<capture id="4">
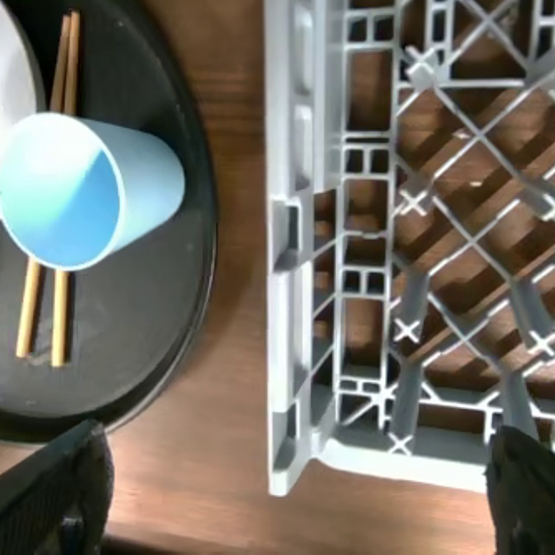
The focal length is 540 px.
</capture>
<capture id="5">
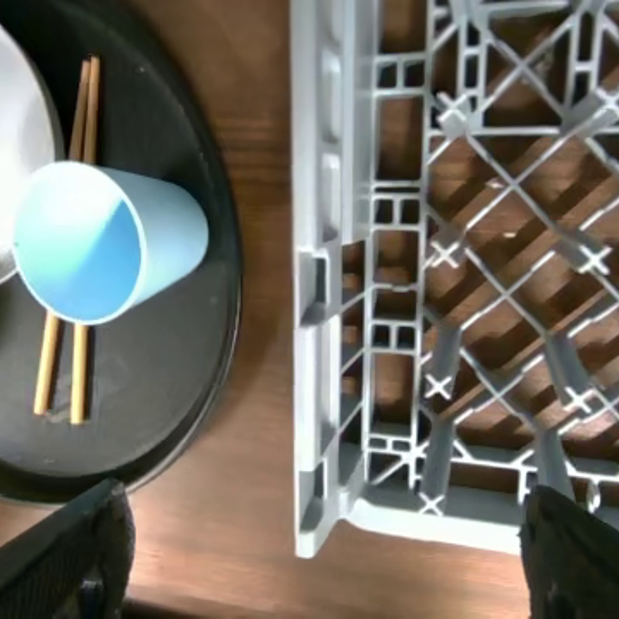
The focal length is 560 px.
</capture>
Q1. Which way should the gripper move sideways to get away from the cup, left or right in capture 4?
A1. right

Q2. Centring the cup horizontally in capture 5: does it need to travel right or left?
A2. right

